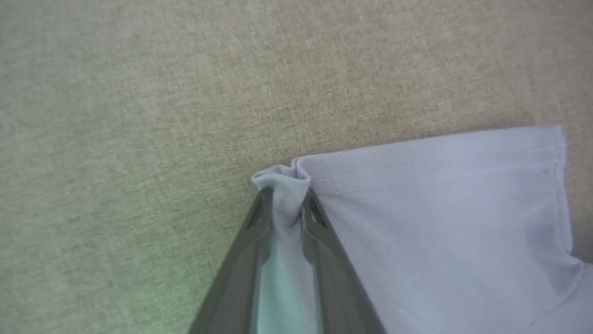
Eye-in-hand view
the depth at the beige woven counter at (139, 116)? 0.09 metres
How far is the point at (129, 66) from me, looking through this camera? 0.09 metres
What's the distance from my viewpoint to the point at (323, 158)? 0.10 metres
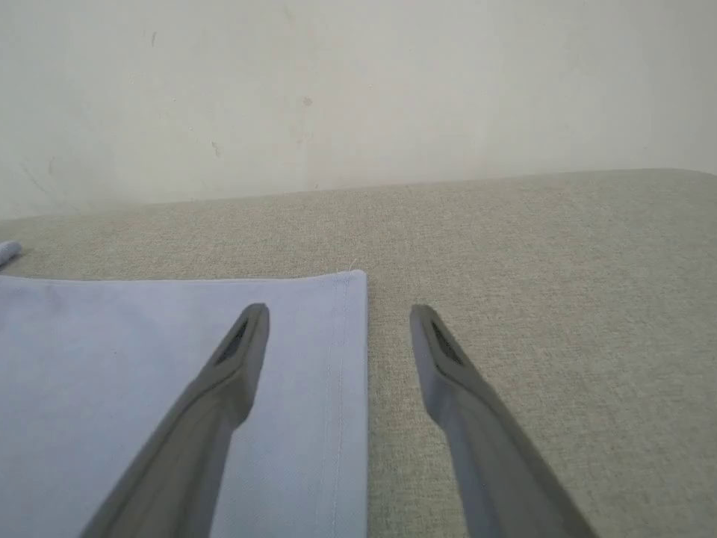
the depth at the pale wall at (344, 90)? 0.44 metres
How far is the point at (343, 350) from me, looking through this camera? 0.20 metres
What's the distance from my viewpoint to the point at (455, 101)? 0.46 metres
